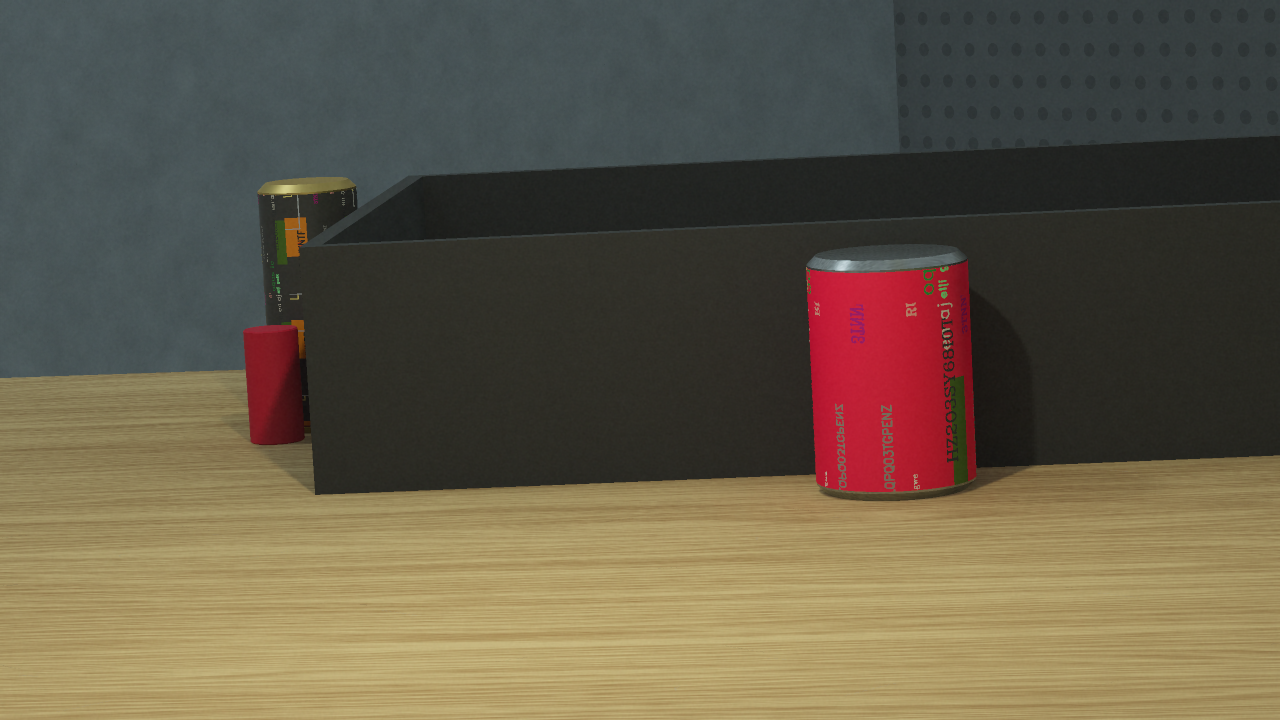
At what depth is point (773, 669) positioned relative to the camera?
129.7cm

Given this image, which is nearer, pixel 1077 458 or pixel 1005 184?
pixel 1077 458

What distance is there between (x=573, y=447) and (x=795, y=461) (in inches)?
4.19

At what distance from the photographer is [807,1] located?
244.03 inches

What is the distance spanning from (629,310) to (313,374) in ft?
0.51

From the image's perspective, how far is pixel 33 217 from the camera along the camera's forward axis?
5182 millimetres

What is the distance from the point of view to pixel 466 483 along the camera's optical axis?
1.72m

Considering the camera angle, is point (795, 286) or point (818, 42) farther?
point (818, 42)

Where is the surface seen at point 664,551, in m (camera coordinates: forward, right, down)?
(1.535, 0.010, 0.082)

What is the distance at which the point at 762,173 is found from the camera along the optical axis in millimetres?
2082

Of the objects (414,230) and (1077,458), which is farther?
(414,230)

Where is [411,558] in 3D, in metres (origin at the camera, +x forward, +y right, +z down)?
(1.549, -0.099, 0.086)

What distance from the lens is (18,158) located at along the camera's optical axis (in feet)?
16.93

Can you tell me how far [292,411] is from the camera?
1.89m

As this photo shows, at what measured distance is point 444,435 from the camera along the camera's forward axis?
1719mm

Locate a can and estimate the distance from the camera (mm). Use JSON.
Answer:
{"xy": [891, 371], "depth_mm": 1614}

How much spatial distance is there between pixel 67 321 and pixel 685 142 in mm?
1250

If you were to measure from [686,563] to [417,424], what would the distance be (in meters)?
0.25
